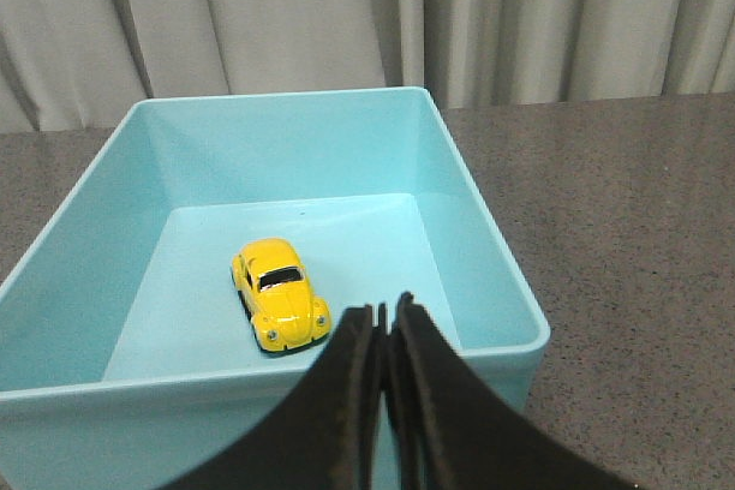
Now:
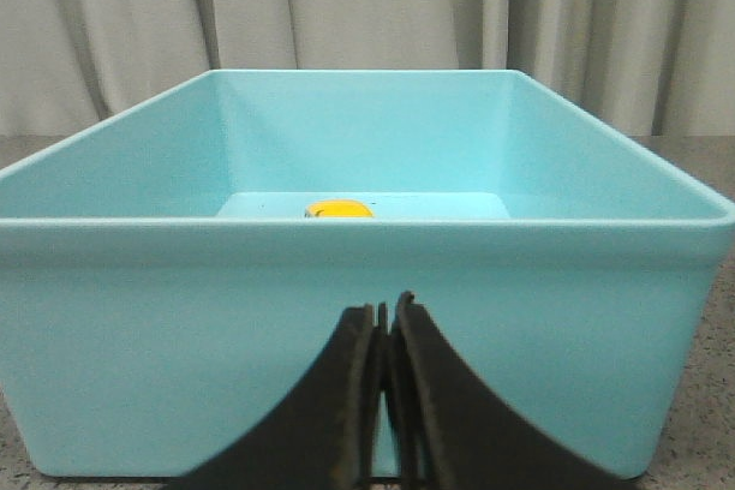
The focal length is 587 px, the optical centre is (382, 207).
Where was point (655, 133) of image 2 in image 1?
[561, 99]
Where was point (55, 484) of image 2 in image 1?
out of view
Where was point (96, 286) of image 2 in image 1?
[80, 424]
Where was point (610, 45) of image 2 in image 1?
[519, 20]
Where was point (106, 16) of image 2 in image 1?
[20, 16]
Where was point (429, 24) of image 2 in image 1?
[347, 11]
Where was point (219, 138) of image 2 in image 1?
[153, 165]
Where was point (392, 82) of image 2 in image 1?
[311, 104]
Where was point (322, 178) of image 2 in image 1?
[254, 190]
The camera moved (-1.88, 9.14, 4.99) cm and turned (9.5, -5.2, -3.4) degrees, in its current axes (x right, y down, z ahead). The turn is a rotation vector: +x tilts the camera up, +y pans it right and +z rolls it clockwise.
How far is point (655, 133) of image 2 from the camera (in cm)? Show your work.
Match in image 1: (561, 99)
Lens distortion: small
With the camera's turn undone = (561, 99) rotated by (-9.5, 5.2, 3.4) degrees = (621, 208)
Parallax in y = 208 - 133 = 75 px
Pixels from centre = 208 - 207 = 1 px
Depth = (focal length * move down - pixels from centre * move ahead) / parallax = (587 * 9.14 - 1 * 4.99) / 75 = (5365.18 - 4.99) / 75 = 5360.19 / 75 = 71.5 cm
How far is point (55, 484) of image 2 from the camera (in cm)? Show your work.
Match in image 1: out of view, so can't triangulate
Depth: about 20.6 cm
